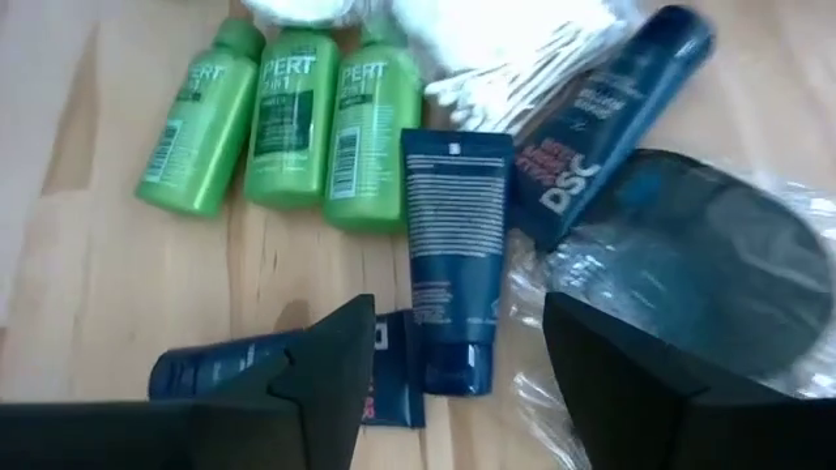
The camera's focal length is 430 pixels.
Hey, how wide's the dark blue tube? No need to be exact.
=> 3 cm
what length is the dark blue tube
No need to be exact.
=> 10 cm
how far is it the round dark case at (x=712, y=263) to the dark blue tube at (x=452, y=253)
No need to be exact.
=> 9 cm
